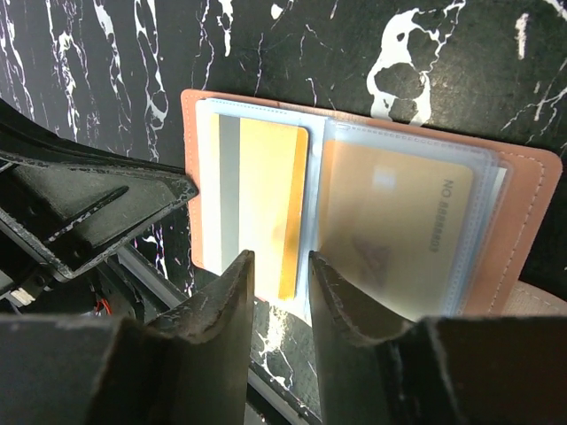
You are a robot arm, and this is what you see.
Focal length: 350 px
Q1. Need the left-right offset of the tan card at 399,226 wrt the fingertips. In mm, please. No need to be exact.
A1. right by 41 mm

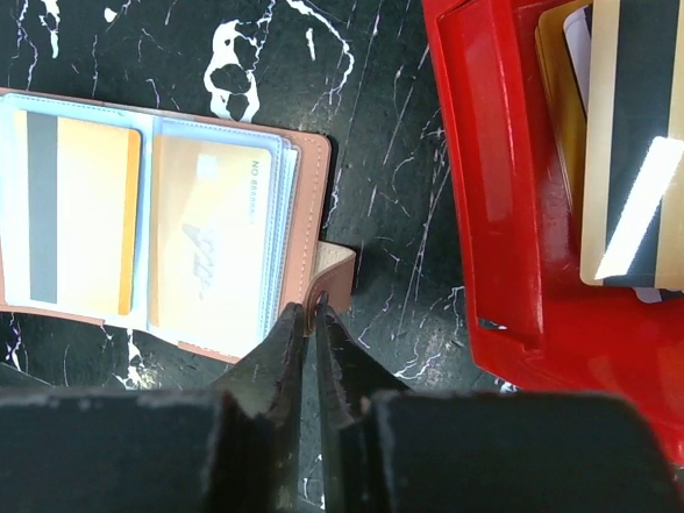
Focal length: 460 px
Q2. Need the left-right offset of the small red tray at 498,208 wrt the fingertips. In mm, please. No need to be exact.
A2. right by 52 mm

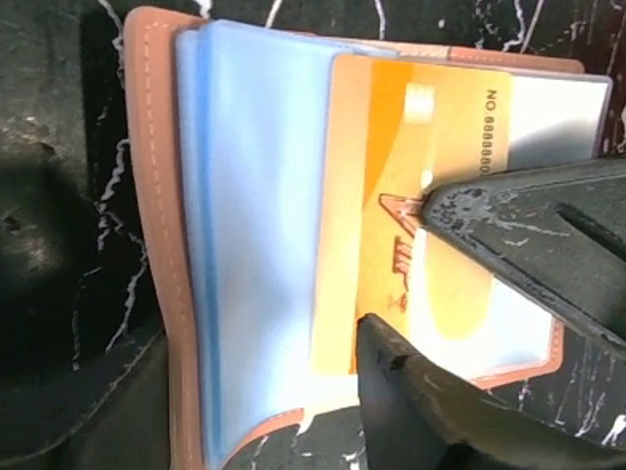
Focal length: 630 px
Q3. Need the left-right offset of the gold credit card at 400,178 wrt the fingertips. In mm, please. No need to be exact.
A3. right by 35 mm

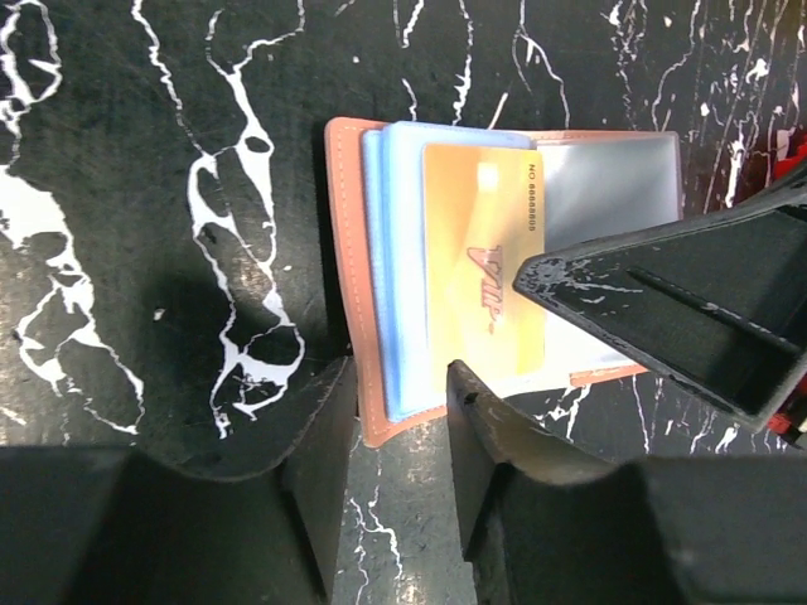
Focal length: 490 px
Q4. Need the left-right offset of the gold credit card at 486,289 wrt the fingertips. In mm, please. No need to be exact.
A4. right by 31 mm

